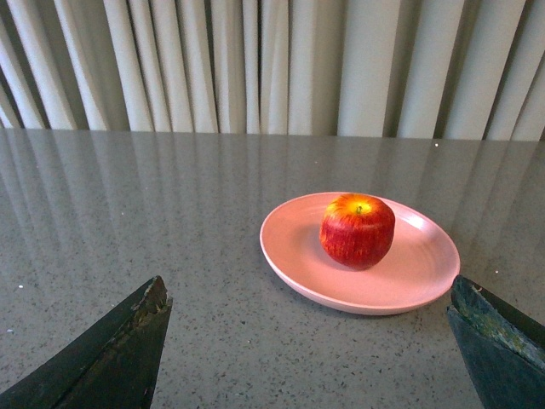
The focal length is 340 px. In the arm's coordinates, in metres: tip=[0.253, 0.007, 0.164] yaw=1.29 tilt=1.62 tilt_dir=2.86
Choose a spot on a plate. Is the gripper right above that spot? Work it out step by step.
Plate: at (417, 272)
Going straight down, the gripper lands: below the picture
Offset right in the picture ≈ 0.138 m
Offset up in the picture ≈ 0.183 m
Picture right, in the arm's axes = (cos(yaw), sin(yaw)) = (cos(1.29), sin(1.29)) = (0.277, 0.961)
Picture up, in the arm's axes = (-sin(yaw), cos(yaw)) = (-0.961, 0.277)
Move = offset right · picture right + offset up · picture up = 0.138 · (0.277, 0.961) + 0.183 · (-0.961, 0.277) = (-0.138, 0.183) m
New position = tip + move = (0.253, 0.007) + (-0.138, 0.183) = (0.115, 0.190) m
Length of the move = √((-0.138)² + 0.183²) = 0.229 m
Lined up (within 0.02 m)? 0.229 ≥ 0.02, so no
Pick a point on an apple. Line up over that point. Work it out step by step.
Apple: at (358, 221)
Going straight down, the gripper lands: below the picture
Offset right in the picture ≈ 0.072 m
Offset up in the picture ≈ 0.183 m
Picture right, in the arm's axes = (cos(yaw), sin(yaw)) = (cos(1.29), sin(1.29)) = (0.277, 0.961)
Picture up, in the arm's axes = (-sin(yaw), cos(yaw)) = (-0.961, 0.277)
Move = offset right · picture right + offset up · picture up = 0.072 · (0.277, 0.961) + 0.183 · (-0.961, 0.277) = (-0.156, 0.120) m
New position = tip + move = (0.253, 0.007) + (-0.156, 0.120) = (0.097, 0.127) m
Length of the move = √((-0.156)² + 0.120²) = 0.197 m
Lined up to begin with (within 0.02 m)? 0.197 ≥ 0.02, so no
